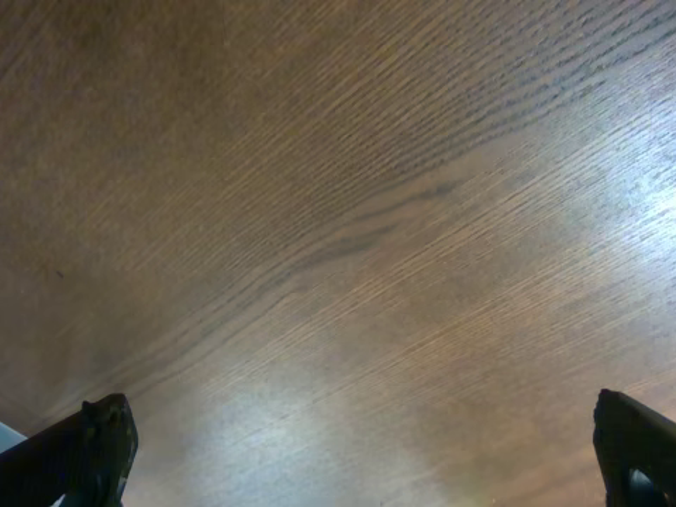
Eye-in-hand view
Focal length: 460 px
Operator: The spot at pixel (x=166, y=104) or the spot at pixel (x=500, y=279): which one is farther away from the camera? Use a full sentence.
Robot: Of the spot at pixel (x=166, y=104) and the spot at pixel (x=500, y=279), the camera is farther from the spot at pixel (x=500, y=279).
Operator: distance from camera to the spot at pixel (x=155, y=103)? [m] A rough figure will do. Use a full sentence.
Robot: Relative to the camera, the spot at pixel (x=155, y=103) sits at a depth of 0.21m.
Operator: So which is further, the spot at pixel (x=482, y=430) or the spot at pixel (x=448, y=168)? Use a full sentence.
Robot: Between the spot at pixel (x=482, y=430) and the spot at pixel (x=448, y=168), the object deeper in the scene is the spot at pixel (x=482, y=430).
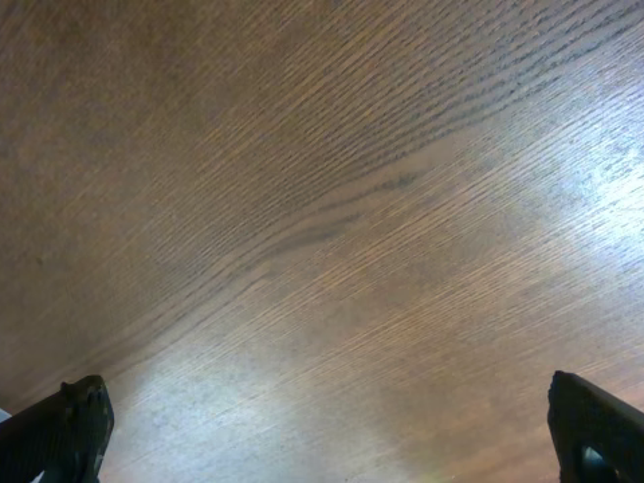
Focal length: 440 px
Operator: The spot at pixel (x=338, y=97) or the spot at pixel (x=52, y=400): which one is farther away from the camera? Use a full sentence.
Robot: Of the spot at pixel (x=338, y=97) and the spot at pixel (x=52, y=400), the camera is farther from the spot at pixel (x=338, y=97).
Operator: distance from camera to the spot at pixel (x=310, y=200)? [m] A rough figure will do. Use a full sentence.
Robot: Relative to the camera, the spot at pixel (x=310, y=200) sits at a depth of 0.23m.
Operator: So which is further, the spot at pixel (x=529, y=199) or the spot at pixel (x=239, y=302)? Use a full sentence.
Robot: Between the spot at pixel (x=529, y=199) and the spot at pixel (x=239, y=302), the object deeper in the scene is the spot at pixel (x=239, y=302).
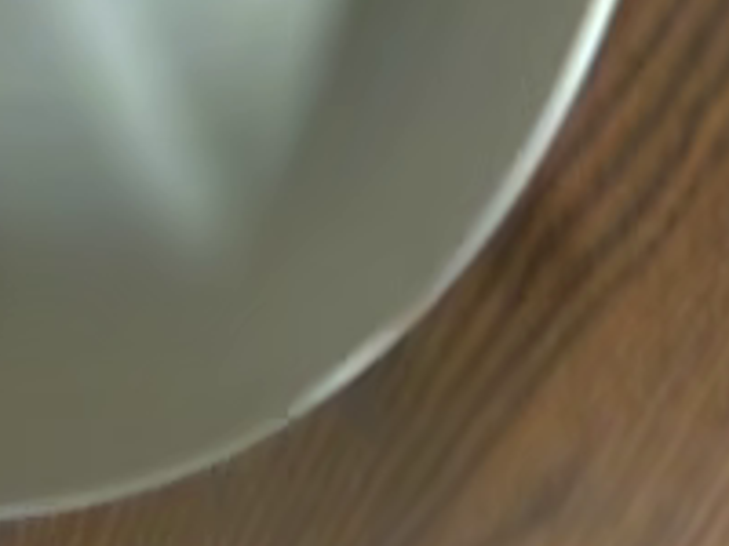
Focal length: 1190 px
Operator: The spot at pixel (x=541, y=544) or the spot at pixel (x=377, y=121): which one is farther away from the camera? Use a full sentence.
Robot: Of the spot at pixel (x=541, y=544) and the spot at pixel (x=377, y=121), the camera is farther from the spot at pixel (x=541, y=544).
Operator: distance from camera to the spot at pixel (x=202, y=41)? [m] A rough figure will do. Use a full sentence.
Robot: Relative to the camera, the spot at pixel (x=202, y=41) sits at a depth of 0.18m.
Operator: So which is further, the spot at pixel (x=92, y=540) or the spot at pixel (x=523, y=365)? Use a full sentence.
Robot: Between the spot at pixel (x=92, y=540) and the spot at pixel (x=523, y=365), the object deeper in the scene is the spot at pixel (x=92, y=540).
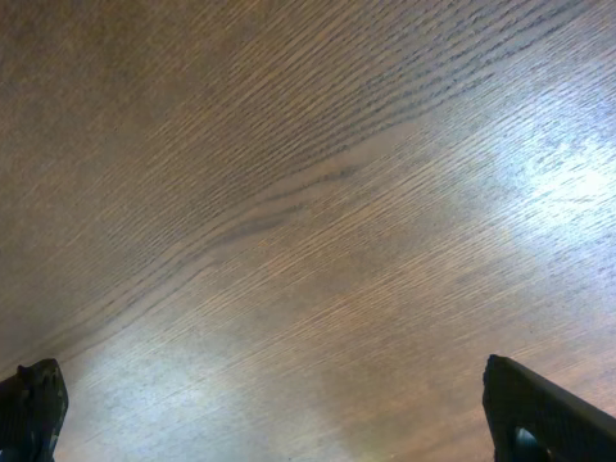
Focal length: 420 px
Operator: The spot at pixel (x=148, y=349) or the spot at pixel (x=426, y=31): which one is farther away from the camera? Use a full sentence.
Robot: Of the spot at pixel (x=148, y=349) and the spot at pixel (x=426, y=31), the camera is farther from the spot at pixel (x=148, y=349).
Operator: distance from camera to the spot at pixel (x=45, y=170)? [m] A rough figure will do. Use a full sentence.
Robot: Relative to the camera, the spot at pixel (x=45, y=170) sits at a depth of 0.21m.
